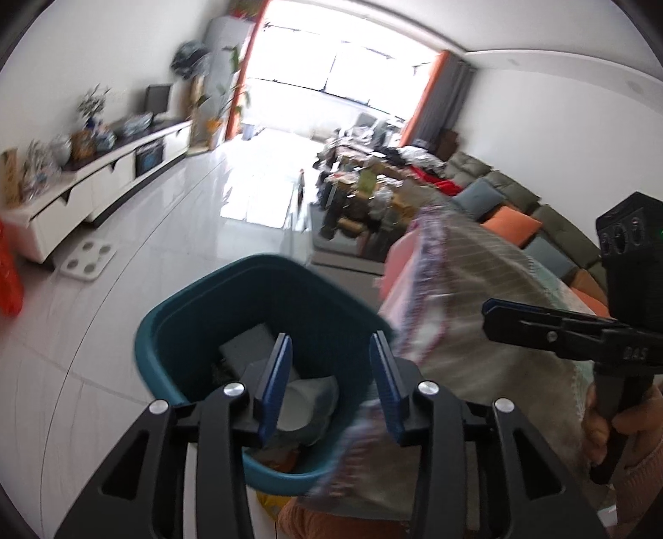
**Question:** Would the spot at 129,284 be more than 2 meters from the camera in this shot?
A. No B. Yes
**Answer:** A

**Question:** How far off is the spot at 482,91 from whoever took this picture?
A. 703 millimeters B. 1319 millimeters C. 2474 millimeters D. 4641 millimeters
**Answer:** C

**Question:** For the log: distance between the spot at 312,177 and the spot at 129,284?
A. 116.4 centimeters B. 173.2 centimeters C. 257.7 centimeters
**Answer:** A

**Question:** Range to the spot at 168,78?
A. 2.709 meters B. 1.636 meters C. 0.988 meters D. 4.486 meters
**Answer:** B

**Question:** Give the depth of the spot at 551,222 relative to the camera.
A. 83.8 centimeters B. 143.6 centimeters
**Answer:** B

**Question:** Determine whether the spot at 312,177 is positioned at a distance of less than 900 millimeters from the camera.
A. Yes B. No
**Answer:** B

